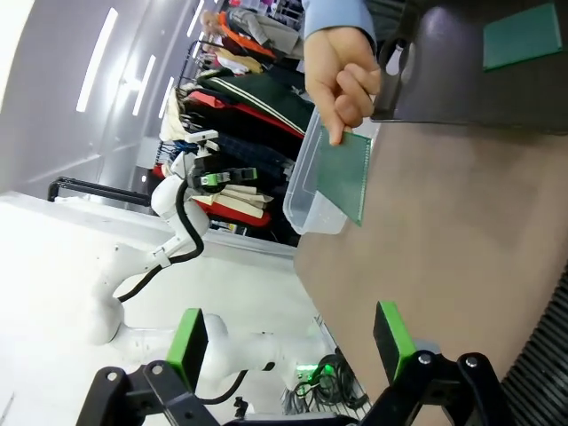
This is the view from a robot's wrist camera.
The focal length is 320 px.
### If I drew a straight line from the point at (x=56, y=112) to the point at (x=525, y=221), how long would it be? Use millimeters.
3005 millimeters

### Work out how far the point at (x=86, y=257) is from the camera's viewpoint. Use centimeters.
169.9 centimeters

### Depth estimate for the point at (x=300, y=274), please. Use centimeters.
91.7 centimeters

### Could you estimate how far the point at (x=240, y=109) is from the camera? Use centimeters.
172.3 centimeters

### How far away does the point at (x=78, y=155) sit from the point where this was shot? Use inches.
114.7 inches

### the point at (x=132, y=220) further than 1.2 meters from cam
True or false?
True

